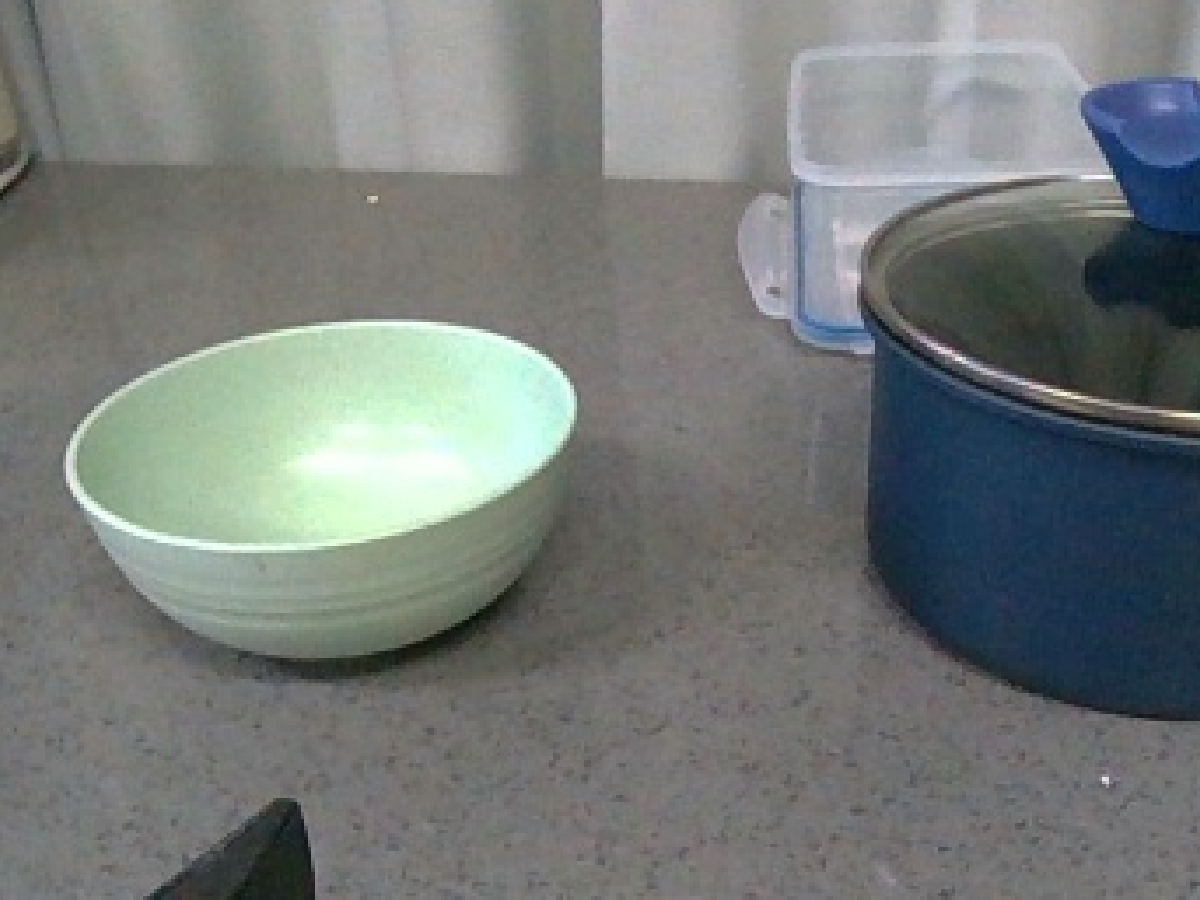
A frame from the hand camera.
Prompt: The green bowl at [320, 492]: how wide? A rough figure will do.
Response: 12cm.

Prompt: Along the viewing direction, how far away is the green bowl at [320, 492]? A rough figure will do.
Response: 43cm.

